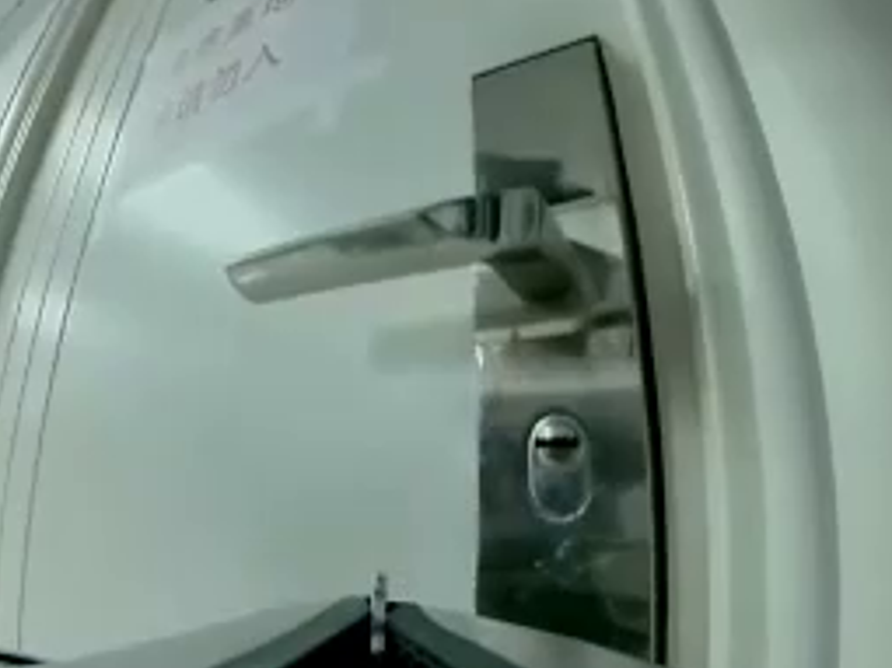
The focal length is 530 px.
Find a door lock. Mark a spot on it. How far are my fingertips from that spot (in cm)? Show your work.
Where the fingertips would meet: pixel (369, 591), depth ≈ 10.7 cm
Door lock: pixel (554, 466), depth ≈ 18.2 cm
Ahead = object depth − fingertip depth = 18.2 − 10.7 = 7.5 cm
Right of the fingertips ≈ 6.1 cm
Down from the fingertips ≈ -0.9 cm
Straight-line distance = √(ahead² + right² + down²) = √(7.5² + 6.1² + (-0.9)²) = 9.7 cm
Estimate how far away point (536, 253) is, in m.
0.17
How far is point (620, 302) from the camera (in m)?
0.18
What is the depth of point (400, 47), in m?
0.31
